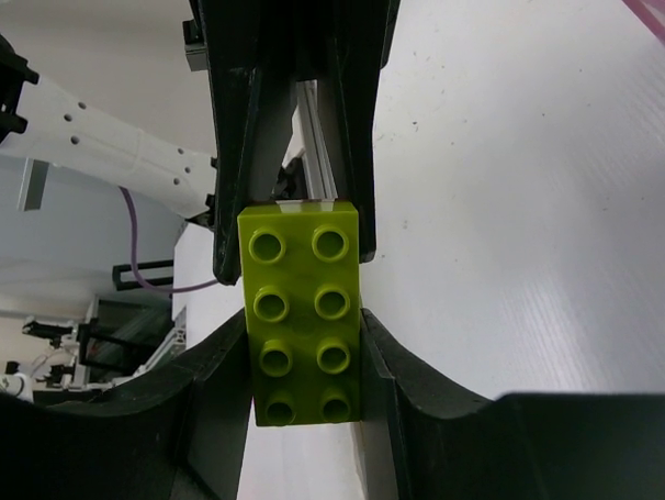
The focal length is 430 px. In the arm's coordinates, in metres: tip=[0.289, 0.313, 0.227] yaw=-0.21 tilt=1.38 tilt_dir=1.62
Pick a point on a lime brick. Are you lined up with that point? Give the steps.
Lime brick: pixel (301, 331)
Going straight down, the gripper lands at: (590, 366)
Offset right in the picture ≈ 0.020 m (measured in the arm's xy plane; from this camera angle, the point appears left of the landing spot)
Offset up in the picture ≈ -0.011 m (measured in the arm's xy plane; from this camera angle, the point appears above the landing spot)
Picture right, in the arm's axes = (cos(yaw), sin(yaw)) = (cos(-0.21), sin(-0.21)) = (0.978, -0.208)
Picture up, in the arm's axes = (-sin(yaw), cos(yaw)) = (0.208, 0.978)
Move = offset right · picture right + offset up · picture up = 0.020 · (0.978, -0.208) + (-0.011) · (0.208, 0.978) = (0.017, -0.015) m
New position = tip + move = (0.289, 0.313) + (0.017, -0.015) = (0.306, 0.298) m
Length of the move = √(0.017² + (-0.015)²) = 0.023 m
Lined up (within 0.02 m)? 0.023 ≥ 0.02, so no
